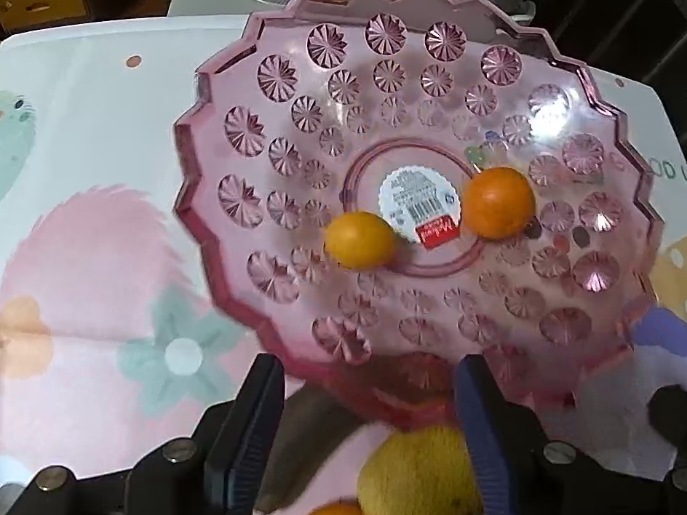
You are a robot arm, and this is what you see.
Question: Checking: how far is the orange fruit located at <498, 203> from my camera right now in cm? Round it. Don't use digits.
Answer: Twenty-four centimetres

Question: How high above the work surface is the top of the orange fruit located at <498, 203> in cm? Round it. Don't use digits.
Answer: Five centimetres

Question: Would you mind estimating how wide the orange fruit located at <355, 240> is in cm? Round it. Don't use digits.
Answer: Four centimetres

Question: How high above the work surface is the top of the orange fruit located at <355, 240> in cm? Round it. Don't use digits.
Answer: Three centimetres

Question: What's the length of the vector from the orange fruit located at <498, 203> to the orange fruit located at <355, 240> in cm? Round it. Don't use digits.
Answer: Eight centimetres

